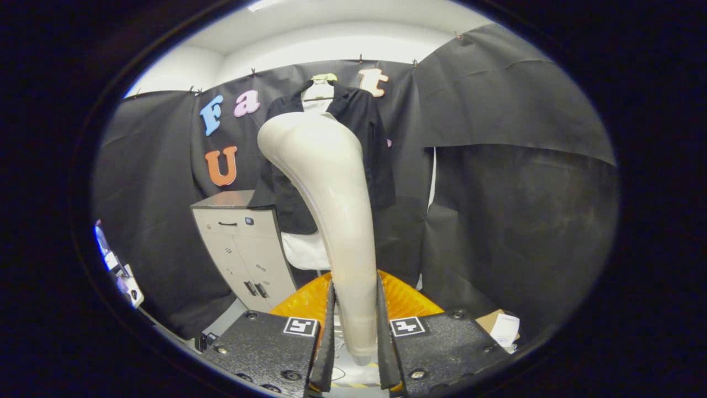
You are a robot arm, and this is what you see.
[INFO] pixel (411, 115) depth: 100.7 centimeters
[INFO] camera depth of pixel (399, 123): 104.3 centimeters
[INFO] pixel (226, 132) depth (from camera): 89.1 centimeters
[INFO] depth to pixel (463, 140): 62.8 centimeters
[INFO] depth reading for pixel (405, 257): 118.8 centimeters
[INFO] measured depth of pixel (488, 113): 45.0 centimeters
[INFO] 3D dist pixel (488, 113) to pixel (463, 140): 19.8 centimeters
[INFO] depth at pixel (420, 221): 114.6 centimeters
